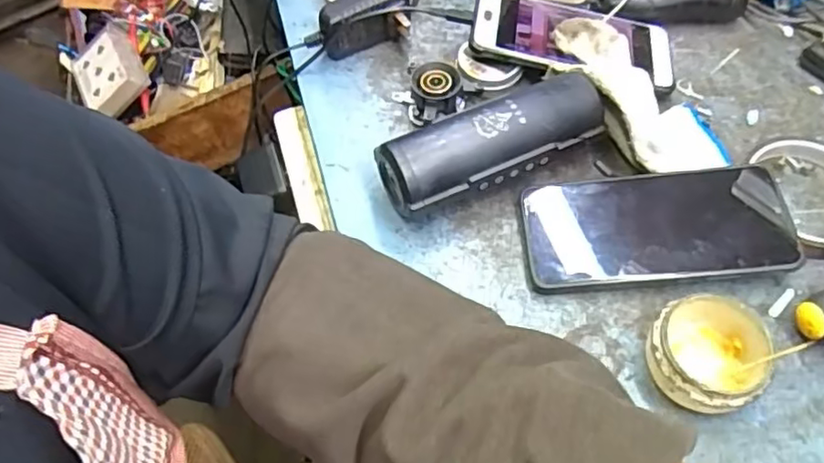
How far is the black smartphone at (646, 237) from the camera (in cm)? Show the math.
Opposite edges: (522, 240), (790, 216)
Real span across the line of sight ~ 17.2 cm
Span in the image = sqrt((790 - 522)**2 + (240 - 216)**2) = 269 px
Focal length ~ 630 px
Distance = focal length * real span / span in the image = 630 * 17.2 / 269 = 40.3 cm
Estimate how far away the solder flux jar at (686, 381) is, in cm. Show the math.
Opposite edges: (644, 351), (773, 351)
Real span across the line of sight ~ 7.2 cm
Span in the image = 773 - 644 = 129 px
Distance = focal length * real span / span in the image = 630 * 7.2 / 129 = 35.2 cm
